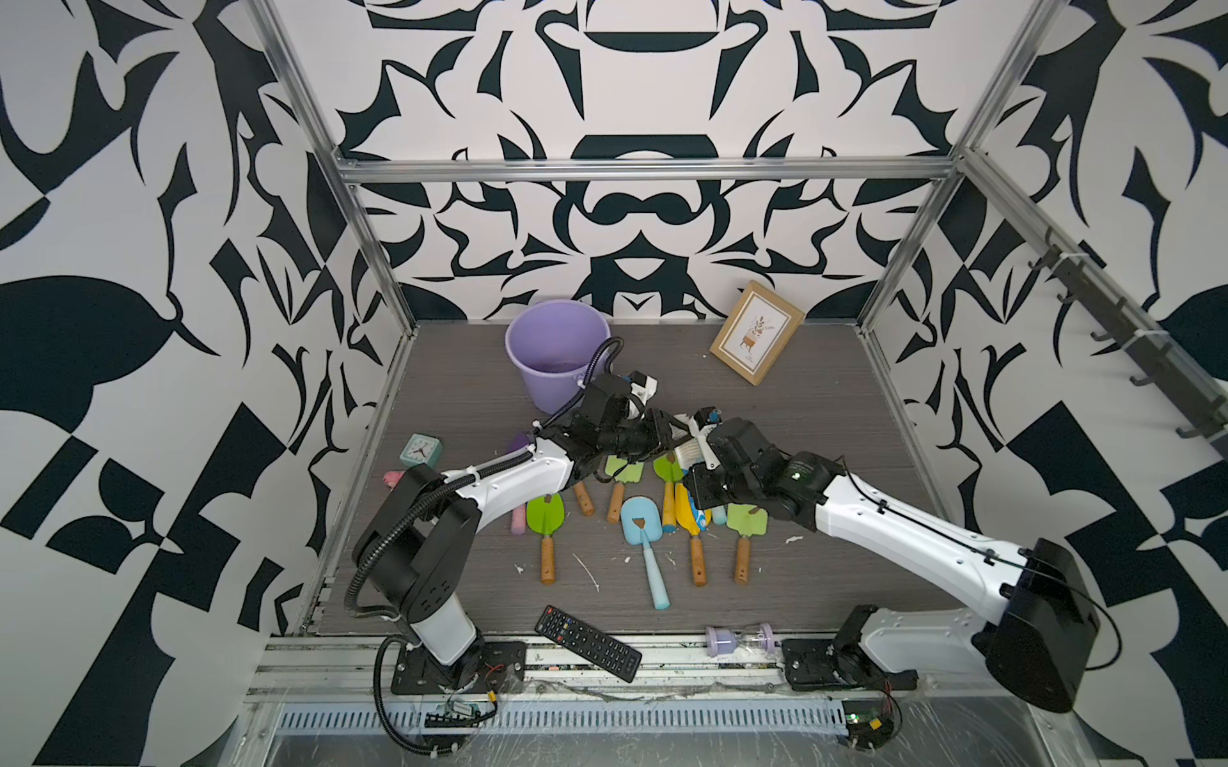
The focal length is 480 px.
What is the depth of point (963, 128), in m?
0.89
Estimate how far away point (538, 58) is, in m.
0.80
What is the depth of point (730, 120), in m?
0.88
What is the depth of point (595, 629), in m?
0.78
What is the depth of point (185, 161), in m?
0.63
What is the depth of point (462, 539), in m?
0.46
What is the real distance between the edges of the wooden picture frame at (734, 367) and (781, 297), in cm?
18.8
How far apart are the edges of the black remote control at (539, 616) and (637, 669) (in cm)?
17.5
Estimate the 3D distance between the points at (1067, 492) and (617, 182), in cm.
91.7
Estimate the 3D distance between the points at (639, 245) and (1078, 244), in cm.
75.0
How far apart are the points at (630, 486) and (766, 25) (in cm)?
82.4
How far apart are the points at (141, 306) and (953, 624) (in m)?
0.99
